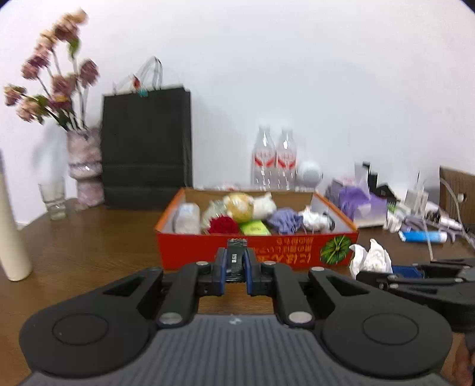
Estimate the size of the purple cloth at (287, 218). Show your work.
Real size ≈ 5.4 cm
Edge pixels: (277, 230), (295, 211)
Apparent size = √((295 - 277)² + (230 - 211)²) = 26 px
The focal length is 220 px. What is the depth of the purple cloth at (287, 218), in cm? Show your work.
Distance from the camera = focal length × real size / apparent size = 220 × 5.4 / 26 = 45.7 cm
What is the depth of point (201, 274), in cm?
9.7
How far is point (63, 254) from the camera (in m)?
0.333
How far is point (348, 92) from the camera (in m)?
0.594
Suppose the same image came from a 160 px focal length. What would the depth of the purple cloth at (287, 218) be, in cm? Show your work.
Distance from the camera = focal length × real size / apparent size = 160 × 5.4 / 26 = 33.2 cm
